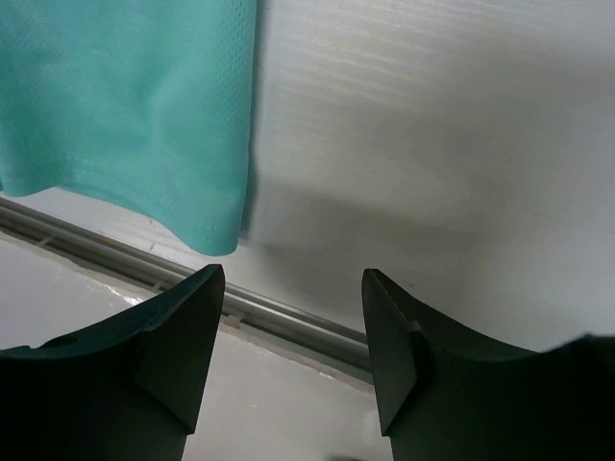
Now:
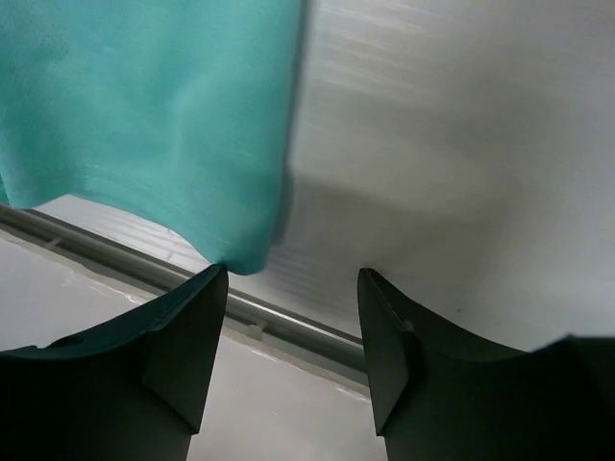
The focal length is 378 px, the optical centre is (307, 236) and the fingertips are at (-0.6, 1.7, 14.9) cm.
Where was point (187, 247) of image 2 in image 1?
[168, 236]
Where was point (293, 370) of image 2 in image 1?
[272, 359]
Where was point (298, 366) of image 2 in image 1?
[277, 355]
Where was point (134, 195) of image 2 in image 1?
[118, 186]
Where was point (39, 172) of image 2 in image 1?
[32, 163]
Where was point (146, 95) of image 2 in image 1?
[129, 93]
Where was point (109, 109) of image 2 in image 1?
[96, 106]
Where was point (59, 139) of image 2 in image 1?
[51, 134]
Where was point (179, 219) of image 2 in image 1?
[159, 207]
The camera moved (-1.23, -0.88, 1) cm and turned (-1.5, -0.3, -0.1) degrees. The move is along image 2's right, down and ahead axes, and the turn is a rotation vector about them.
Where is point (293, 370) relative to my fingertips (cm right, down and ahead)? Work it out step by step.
Same point in image 1: (272, 359)
Lens distortion: small
Corrected for the turn = (272, 359) rotated by (1.5, 0.3, 0.1) degrees = (274, 348)
Disparity in y = 348 - 370 = -22 px
Pixels from centre = 348 - 236 = 112 px
Depth = (focal length * move down - pixels from centre * move ahead) / disparity = (378 * (-0.88) - 112 * 1) / (-22) = (-332.64 - 112) / (-22) = -444.64 / (-22) = 20.2 cm
Right of the camera = (x - centre x) * depth / focal length = (293 - 307) * 20.2 / 378 = -0.7 cm
Down from the camera = (y - centre y) * depth / focal length = (370 - 236) * 20.2 / 378 = 7.2 cm
From the fingertips = (right, down, depth) - fingertips = (-0.7, 7.2, 20.2) - (-0.6, 1.7, 14.9) = (-0.1, 5.5, 5.3) cm
Would closing now pinch that exact spot? no
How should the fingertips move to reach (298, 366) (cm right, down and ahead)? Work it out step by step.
Same point in image 1: (277, 355)
Lens distortion: small
Corrected for the turn = (277, 355) rotated by (1.5, 0.3, 0.1) degrees = (279, 344)
Disparity in y = 344 - 366 = -22 px
Pixels from centre = 344 - 236 = 108 px
Depth = (focal length * move down - pixels from centre * move ahead) / disparity = (378 * (-0.88) - 108 * 1) / (-22) = (-332.64 - 108) / (-22) = -440.64 / (-22) = 20.0 cm
Right of the camera = (x - centre x) * depth / focal length = (298 - 307) * 20.0 / 378 = -0.5 cm
Down from the camera = (y - centre y) * depth / focal length = (366 - 236) * 20.0 / 378 = 6.9 cm
From the fingertips = (right, down, depth) - fingertips = (-0.5, 6.9, 20.0) - (-0.6, 1.7, 14.9) = (0.1, 5.2, 5.1) cm
Would closing now pinch that exact spot? no
